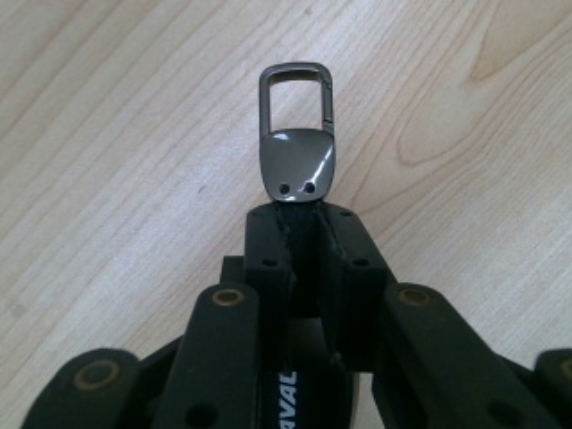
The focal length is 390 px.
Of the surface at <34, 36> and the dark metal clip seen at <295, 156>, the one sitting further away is the surface at <34, 36>.
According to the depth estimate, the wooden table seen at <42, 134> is 14.4 cm from the camera.
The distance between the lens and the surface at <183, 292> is 14.8 cm.
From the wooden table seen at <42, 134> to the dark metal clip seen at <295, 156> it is 10.6 cm.
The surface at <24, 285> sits 14.4 cm from the camera.
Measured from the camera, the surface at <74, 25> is 14.5 cm away.
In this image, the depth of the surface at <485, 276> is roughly 15.4 cm.
